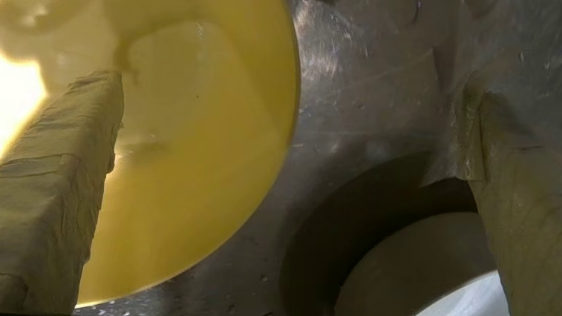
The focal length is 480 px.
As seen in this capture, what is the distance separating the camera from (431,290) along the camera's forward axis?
198 mm

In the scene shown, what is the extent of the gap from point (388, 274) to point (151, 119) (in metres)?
0.123

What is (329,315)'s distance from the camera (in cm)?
25.4

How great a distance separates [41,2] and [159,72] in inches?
1.61

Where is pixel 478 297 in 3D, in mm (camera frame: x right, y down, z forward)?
(107, 76, 274)

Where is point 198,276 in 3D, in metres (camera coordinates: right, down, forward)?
(-0.039, 0.055, 0.224)

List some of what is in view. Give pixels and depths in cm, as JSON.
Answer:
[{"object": "yellow bowl", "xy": [29, 4], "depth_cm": 13.2}]

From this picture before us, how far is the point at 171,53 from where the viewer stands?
5.88 inches

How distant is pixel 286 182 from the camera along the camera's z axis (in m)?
0.202

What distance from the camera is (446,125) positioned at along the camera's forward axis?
0.208 metres

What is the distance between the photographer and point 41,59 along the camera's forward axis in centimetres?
14.2

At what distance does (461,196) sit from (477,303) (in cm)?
7.5

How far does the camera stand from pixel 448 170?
225mm

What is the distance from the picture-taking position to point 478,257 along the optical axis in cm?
20.8
